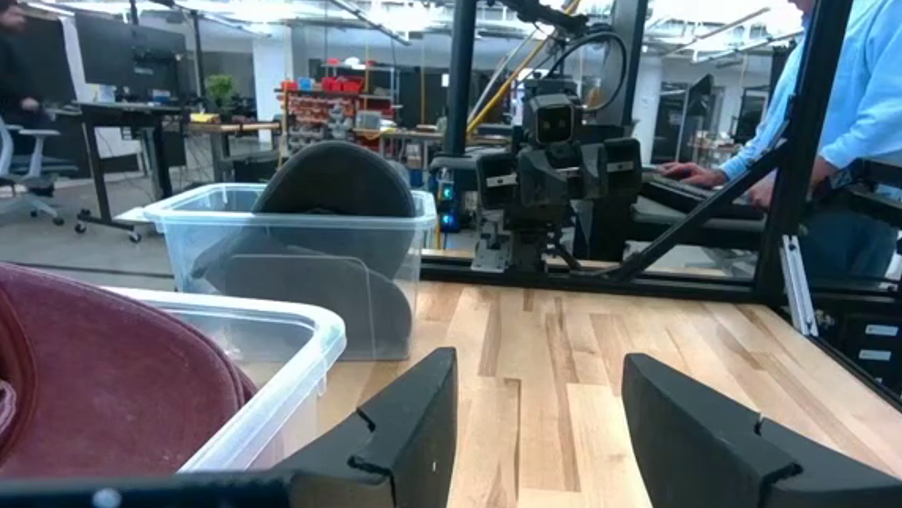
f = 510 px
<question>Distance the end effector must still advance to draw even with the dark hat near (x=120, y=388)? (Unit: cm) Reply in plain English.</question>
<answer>Only counting the approach direction, the dark hat near (x=120, y=388) is forward of the fingertip plane by 11.2 cm.</answer>
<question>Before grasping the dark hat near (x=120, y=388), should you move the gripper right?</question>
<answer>Nope.</answer>
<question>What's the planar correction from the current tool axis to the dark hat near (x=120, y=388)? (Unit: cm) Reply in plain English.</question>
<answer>The alignment correction needed for the dark hat near (x=120, y=388) in the tool frame is 19.2 cm left and 7.4 cm down.</answer>
